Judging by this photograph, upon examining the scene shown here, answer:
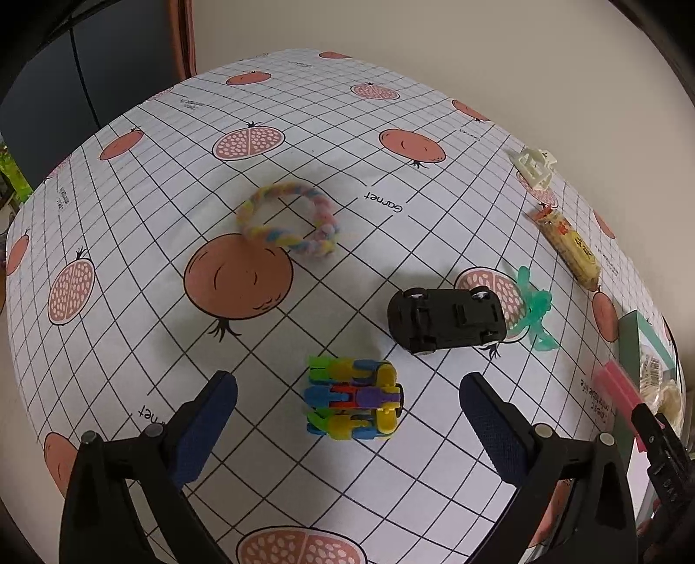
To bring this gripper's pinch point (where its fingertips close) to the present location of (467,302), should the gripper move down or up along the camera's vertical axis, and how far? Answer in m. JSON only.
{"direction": "up", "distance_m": 0.033}

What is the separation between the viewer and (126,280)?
0.14 metres

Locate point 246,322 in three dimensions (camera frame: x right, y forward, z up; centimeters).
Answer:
(-5.7, 14.6, -1.4)

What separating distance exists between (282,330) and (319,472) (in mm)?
82

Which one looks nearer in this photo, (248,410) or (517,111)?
(248,410)

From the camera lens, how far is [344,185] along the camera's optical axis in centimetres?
19.9

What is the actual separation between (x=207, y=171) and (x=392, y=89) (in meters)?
0.31

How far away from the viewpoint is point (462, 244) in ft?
0.63

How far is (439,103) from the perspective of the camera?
1.026ft

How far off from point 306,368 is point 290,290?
4.8 cm

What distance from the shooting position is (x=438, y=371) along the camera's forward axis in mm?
149

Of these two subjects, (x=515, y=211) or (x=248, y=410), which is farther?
(x=515, y=211)

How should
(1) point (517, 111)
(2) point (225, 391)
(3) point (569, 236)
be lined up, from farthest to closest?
(1) point (517, 111) > (3) point (569, 236) > (2) point (225, 391)

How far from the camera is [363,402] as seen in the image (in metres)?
0.10

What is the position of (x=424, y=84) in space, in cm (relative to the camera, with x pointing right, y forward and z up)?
(13.6, 34.1, 37.6)

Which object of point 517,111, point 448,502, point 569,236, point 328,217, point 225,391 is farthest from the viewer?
point 517,111

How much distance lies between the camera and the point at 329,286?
0.532 ft

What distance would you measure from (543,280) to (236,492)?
27.8cm

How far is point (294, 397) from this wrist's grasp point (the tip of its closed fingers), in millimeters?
32

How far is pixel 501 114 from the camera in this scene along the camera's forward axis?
0.33 metres

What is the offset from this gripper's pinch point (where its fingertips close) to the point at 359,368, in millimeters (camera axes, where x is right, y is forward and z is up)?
(6, -16, 4)

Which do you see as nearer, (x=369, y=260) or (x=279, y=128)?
(x=369, y=260)

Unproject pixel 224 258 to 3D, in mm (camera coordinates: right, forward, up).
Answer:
(-80, 160, 26)

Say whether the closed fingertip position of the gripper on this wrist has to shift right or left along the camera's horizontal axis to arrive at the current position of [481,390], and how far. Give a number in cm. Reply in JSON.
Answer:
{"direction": "right", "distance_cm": 5.1}

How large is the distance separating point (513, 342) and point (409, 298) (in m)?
0.10

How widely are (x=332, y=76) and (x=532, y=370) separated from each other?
45.9 cm

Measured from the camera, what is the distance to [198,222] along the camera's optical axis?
0.17m
